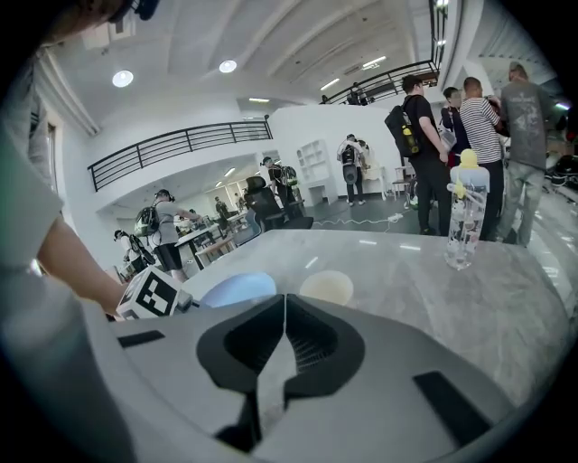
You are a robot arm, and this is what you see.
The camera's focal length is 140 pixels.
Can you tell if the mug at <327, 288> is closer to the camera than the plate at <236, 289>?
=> yes
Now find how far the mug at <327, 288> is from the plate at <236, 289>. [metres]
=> 0.274 metres
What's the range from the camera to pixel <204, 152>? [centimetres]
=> 342.0 centimetres
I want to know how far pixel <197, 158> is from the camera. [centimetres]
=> 332.1 centimetres
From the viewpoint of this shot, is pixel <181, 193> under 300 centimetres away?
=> no
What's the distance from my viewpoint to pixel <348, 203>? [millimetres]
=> 3376 millimetres
